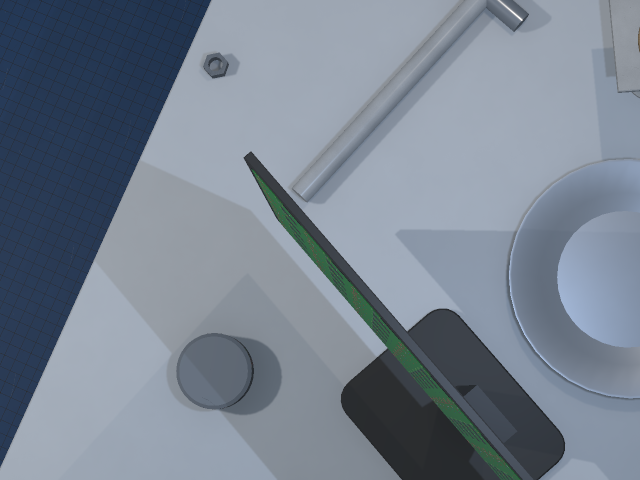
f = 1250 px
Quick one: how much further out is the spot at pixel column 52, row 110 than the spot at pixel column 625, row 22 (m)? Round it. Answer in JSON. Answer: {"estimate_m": 0.8}
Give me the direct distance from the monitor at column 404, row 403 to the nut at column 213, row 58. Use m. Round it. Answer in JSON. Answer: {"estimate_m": 0.5}
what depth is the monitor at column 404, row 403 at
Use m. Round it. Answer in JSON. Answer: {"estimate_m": 1.4}
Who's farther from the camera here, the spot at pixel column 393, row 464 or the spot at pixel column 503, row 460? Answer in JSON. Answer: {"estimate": "spot at pixel column 393, row 464"}
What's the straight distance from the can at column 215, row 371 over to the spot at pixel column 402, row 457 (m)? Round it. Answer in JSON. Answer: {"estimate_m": 0.2}
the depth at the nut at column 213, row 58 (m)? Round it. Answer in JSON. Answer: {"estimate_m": 1.5}
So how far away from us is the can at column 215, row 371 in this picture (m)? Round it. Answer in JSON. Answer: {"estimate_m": 1.4}
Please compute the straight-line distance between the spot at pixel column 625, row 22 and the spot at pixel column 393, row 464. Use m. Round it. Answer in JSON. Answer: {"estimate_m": 0.5}
